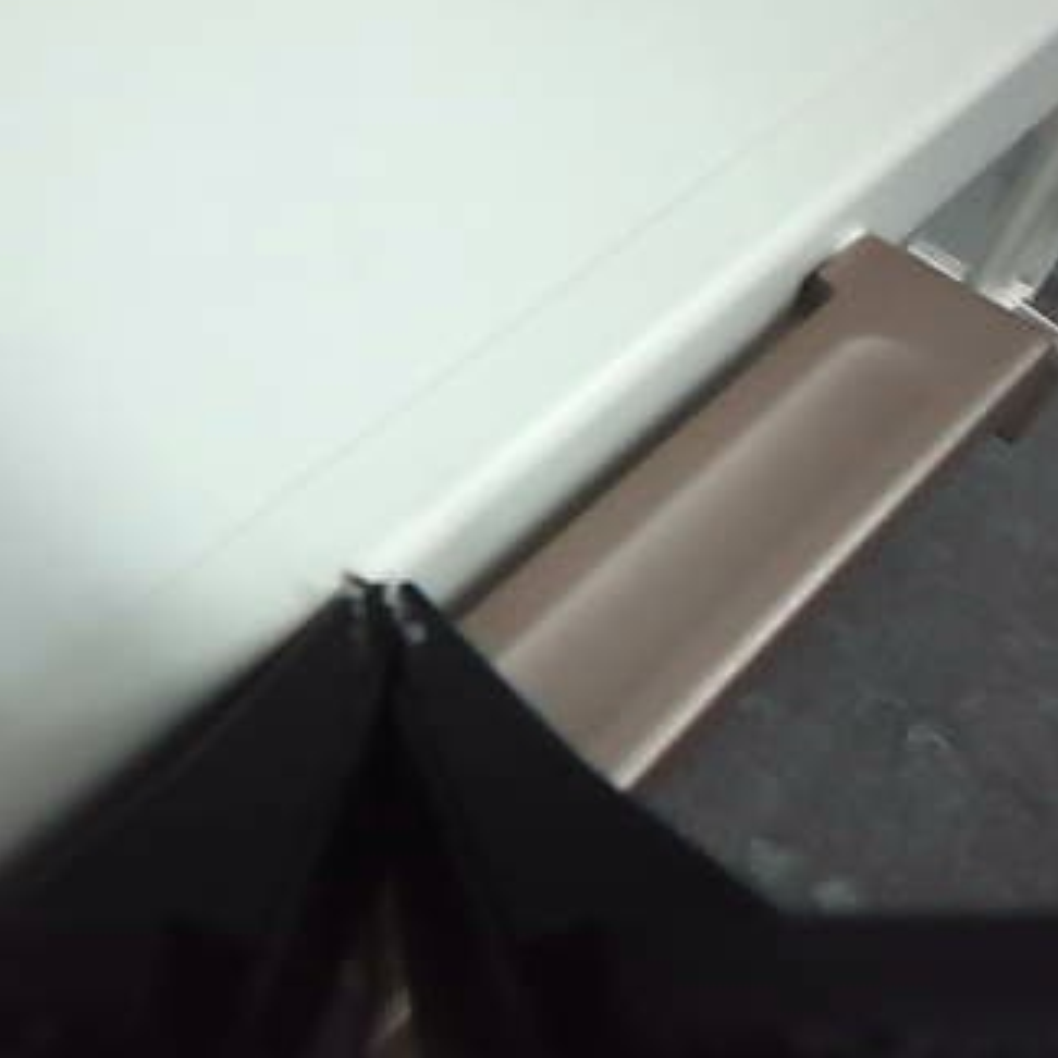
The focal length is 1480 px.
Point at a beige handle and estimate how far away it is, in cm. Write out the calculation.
Location: (752, 497)
Edges: (689, 420), (837, 568)
Span in the image = sqrt((837 - 689)^2 + (568 - 420)^2) = 209 px
Actual span ≈ 2.3 cm
Distance from the camera = focal length * actual span / span in the image = 1480 * 2.3 / 209 = 16.3 cm
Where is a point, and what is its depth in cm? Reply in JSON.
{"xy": [386, 612], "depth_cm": 12.2}
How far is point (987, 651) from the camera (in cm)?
37.8
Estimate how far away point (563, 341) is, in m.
0.156
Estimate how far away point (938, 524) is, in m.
0.403
